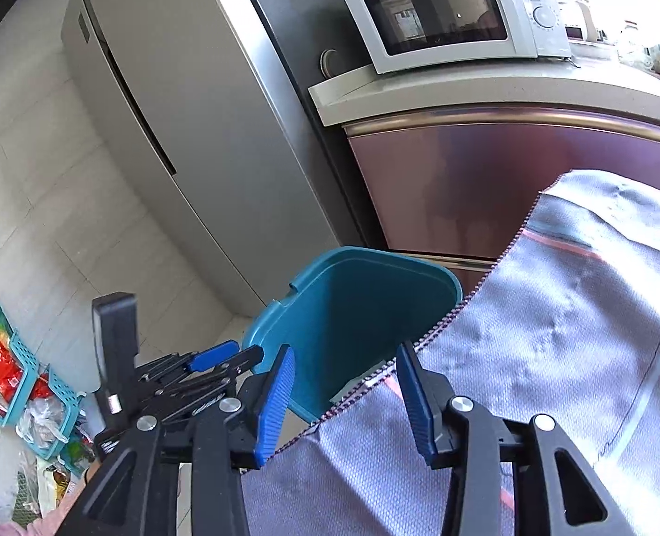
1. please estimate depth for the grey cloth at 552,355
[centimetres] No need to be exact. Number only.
12
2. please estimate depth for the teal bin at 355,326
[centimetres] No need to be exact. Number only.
39
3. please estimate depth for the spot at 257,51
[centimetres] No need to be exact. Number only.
38
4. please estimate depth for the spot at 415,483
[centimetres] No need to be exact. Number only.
10
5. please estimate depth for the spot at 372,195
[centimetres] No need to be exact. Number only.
60
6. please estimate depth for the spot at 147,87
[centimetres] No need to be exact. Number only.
52
